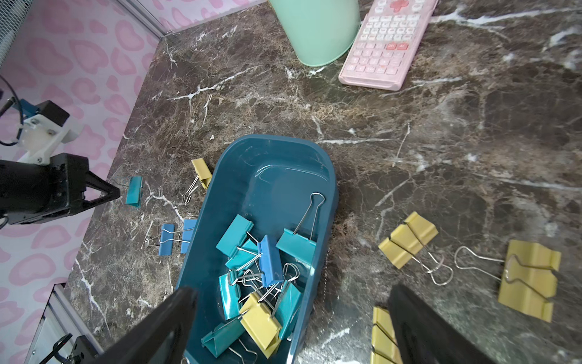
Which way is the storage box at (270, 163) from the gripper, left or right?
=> left
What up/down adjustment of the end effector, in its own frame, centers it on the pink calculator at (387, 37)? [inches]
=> 5.0in up
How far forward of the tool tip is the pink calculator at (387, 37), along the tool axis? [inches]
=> approximately 9.6in
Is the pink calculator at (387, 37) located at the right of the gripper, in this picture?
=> yep
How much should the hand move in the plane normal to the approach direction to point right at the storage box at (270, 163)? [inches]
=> 1.2in left and 1.0in down
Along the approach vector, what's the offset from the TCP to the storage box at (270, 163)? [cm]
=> approximately 22.1cm
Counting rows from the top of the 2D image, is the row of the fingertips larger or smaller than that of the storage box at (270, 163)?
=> larger
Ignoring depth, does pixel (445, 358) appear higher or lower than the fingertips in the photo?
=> lower
